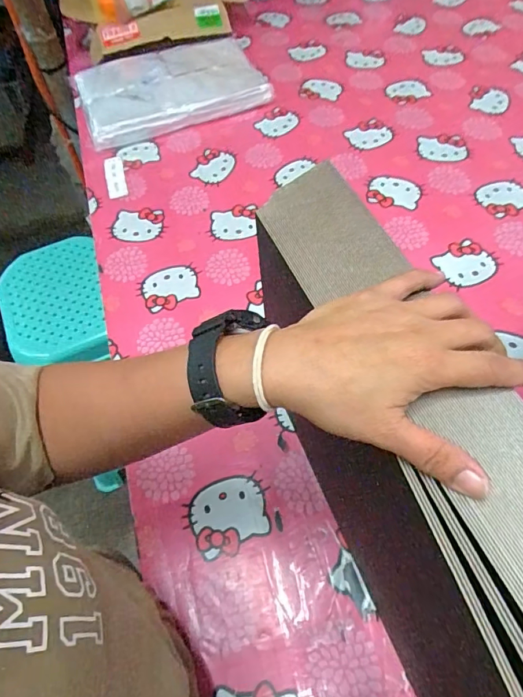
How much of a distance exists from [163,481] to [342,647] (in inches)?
9.16

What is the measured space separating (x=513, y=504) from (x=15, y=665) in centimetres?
22.8

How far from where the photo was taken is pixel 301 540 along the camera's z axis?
452mm

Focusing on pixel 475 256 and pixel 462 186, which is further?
pixel 462 186

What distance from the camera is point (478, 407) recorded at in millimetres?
245

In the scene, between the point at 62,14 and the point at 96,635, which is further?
the point at 62,14

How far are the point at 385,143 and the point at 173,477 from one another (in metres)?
0.65

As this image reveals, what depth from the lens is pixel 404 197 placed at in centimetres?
70.6

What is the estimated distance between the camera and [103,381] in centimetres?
29.7

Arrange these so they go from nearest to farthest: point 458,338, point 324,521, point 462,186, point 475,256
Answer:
point 458,338, point 324,521, point 475,256, point 462,186

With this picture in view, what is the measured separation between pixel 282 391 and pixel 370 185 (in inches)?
22.75

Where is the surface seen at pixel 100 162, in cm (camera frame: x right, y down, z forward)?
(-28.5, -32.9, 80.9)

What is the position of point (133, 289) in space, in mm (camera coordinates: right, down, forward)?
(-180, -82, 642)

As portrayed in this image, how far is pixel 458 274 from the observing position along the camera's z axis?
620 mm

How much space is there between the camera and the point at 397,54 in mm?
941

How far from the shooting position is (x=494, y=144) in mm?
757

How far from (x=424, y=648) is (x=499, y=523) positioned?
24.9 centimetres

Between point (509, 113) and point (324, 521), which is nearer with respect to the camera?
point (324, 521)

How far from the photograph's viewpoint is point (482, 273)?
0.62m

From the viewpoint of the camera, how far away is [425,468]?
0.22 m

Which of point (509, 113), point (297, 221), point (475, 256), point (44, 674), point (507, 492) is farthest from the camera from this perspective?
point (509, 113)

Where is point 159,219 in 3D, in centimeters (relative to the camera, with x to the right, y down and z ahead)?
(-15.8, -19.9, 70.9)

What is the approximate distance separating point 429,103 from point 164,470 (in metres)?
0.79
